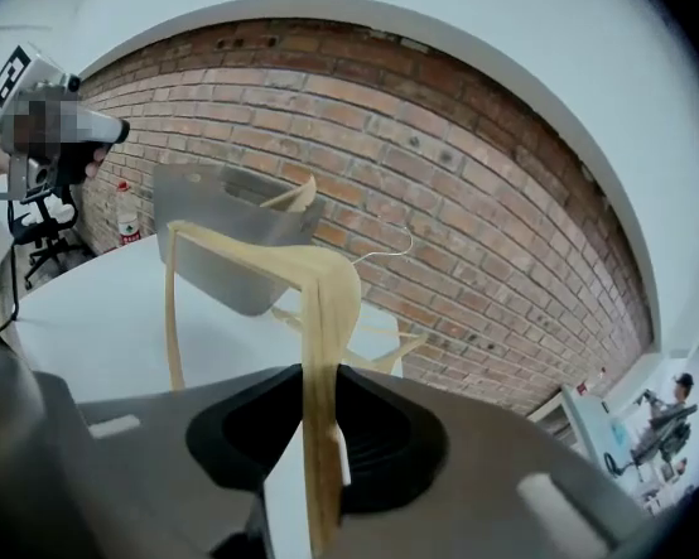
Pixel (447,193) and the container at (220,276) are 544 mm apart.
The Euclidean distance from pixel (268,225) to pixel (437,333) measures 611 mm.
Between the container at (220,276) and pixel (401,284), the more distant from the lens is pixel (401,284).
Pixel (268,225) has a depth from the camera of 253 mm.
Pixel (486,253) lies at roughly 479 mm from the camera.
Comparing pixel (186,207) and pixel (437,333), the more distant object is pixel (437,333).
Pixel (472,129) sits 347 mm from the camera.
Along the camera's viewing axis, pixel (447,193) is 428 mm out.
